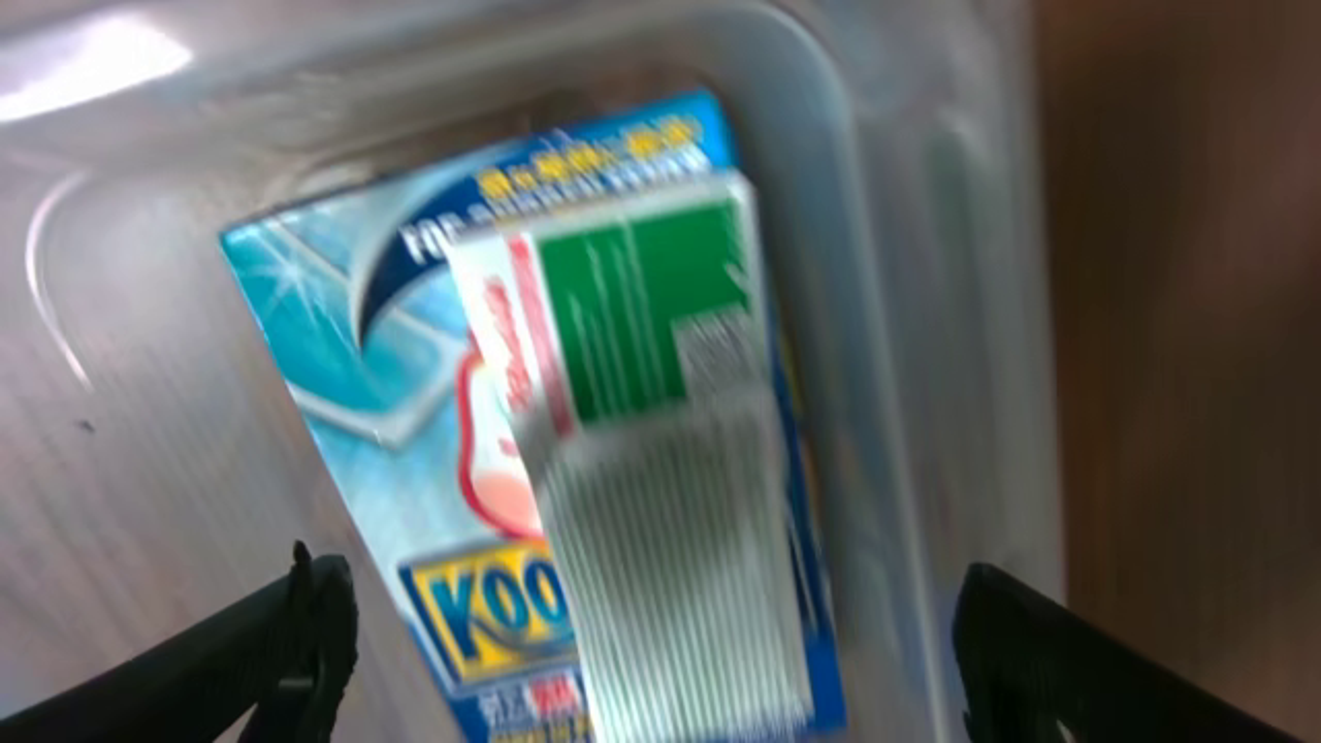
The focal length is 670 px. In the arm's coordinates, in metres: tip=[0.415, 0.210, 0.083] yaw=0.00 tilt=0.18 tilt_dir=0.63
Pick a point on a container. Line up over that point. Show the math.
Container: at (304, 95)
Spot straight below the gripper: (605, 388)
Error right in the image ≈ -0.067 m
Error up in the image ≈ 0.074 m
Image right, in the arm's axes = (cos(yaw), sin(yaw)) = (cos(0.00), sin(0.00)) = (1.000, 0.000)
Image up, in the arm's axes = (-sin(yaw), cos(yaw)) = (0.000, 1.000)
Move = error right × image right + error up × image up = -0.067 × (1.000, 0.000) + 0.074 × (0.000, 1.000) = (-0.067, 0.074) m
New position = tip + move = (0.415, 0.210) + (-0.067, 0.074) = (0.348, 0.284) m
Distance to move = √((-0.067)² + 0.074²) = 0.100 m
Lined up to begin with (within 0.02 m)? 0.100 ≥ 0.02, so no
